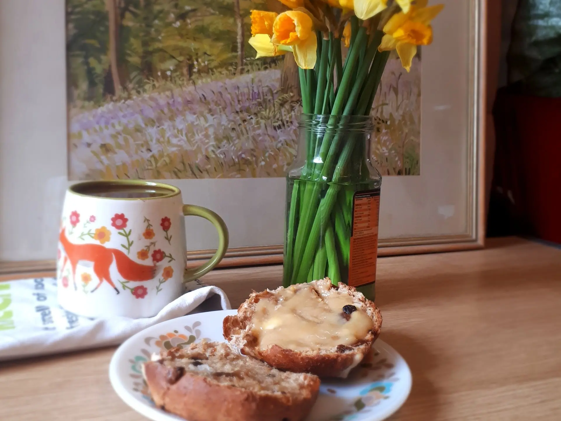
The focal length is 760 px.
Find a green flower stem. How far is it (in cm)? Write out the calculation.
Position in the image: (327, 161)
Edges: (304, 280), (363, 28)
Span in the image = sqrt((363 - 304)^2 + (280 - 28)^2) = 259 px
True span ≈ 20.3 cm
Depth = focal length * true span / span in the image = 760 * 20.3 / 259 = 59.6 cm
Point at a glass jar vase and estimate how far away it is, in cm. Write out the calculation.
Position in the image: (333, 203)
Edges: (333, 282), (335, 115)
Span in the image = sqrt((335 - 333)^2 + (282 - 115)^2) = 167 px
True span ≈ 13.3 cm
Depth = focal length * true span / span in the image = 760 * 13.3 / 167 = 60.5 cm
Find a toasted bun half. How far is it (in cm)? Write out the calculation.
Position in the image: (306, 357)
Edges: (224, 333), (375, 339)
Span in the image = sqrt((375 - 224)^2 + (339 - 333)^2) = 151 px
True span ≈ 10.1 cm
Depth = focal length * true span / span in the image = 760 * 10.1 / 151 = 50.8 cm
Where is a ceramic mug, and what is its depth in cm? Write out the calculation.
Position in the image: (126, 247)
Edges: (56, 274), (215, 214)
Span in the image = sqrt((215 - 56)^2 + (274 - 214)^2) = 170 px
True span ≈ 12.6 cm
Depth = focal length * true span / span in the image = 760 * 12.6 / 170 = 56.3 cm
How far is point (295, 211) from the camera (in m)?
0.618
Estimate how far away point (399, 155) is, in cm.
80.0
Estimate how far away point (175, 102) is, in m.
0.704
